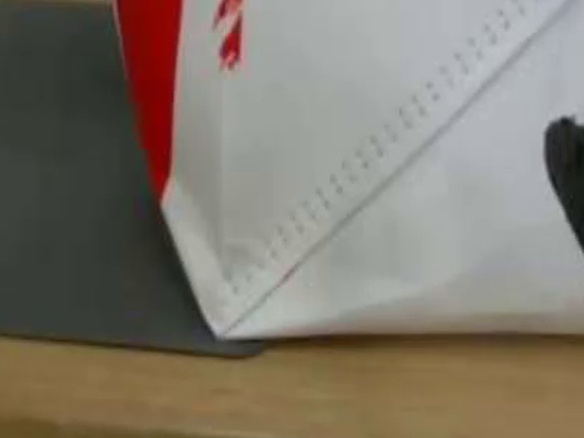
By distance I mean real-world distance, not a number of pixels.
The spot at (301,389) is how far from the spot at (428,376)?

Straight line: 3.9 cm.

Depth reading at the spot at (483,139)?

20.6 cm or so.

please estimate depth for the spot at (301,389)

20.8 cm.

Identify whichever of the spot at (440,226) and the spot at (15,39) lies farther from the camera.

The spot at (15,39), I'd say.

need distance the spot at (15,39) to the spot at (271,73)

Around 33.4 cm, point to point.

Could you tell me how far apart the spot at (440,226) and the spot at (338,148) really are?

Around 3.5 cm.

